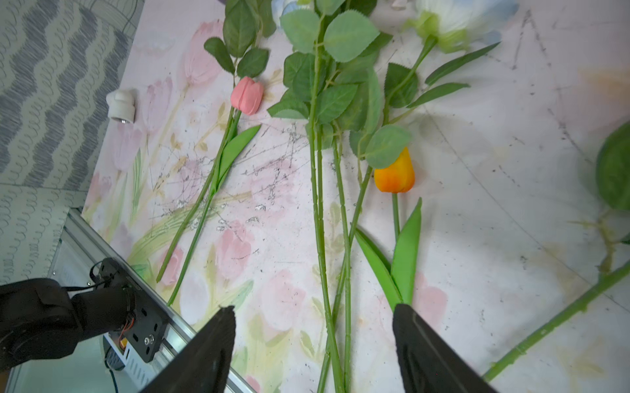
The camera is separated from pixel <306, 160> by 27.0 cm.
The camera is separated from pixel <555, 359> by 16.4 cm.
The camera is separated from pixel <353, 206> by 24.1 cm.
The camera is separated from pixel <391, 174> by 19.8 cm.
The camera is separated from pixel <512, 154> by 18.7 cm.
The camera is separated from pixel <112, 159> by 46.0 cm.
